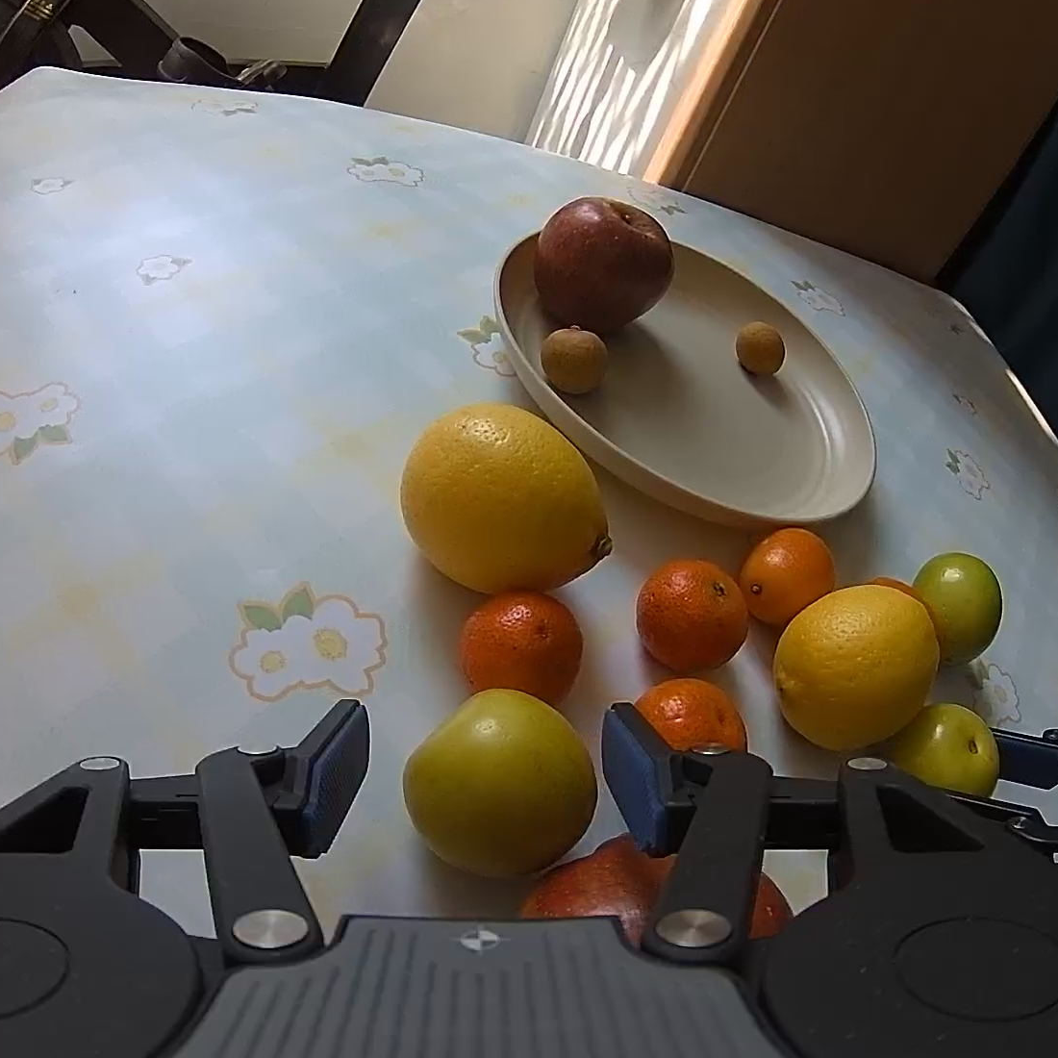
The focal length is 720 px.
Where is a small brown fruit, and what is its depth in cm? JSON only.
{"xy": [572, 354], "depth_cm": 28.1}
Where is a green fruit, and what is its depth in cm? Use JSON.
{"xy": [503, 784], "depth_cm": 15.3}
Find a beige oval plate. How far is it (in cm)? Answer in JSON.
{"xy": [722, 445], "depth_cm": 30.9}
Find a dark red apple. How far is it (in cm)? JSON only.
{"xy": [604, 258], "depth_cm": 28.6}
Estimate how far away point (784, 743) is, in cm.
23.1
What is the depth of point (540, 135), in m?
0.98
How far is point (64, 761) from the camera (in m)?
0.16
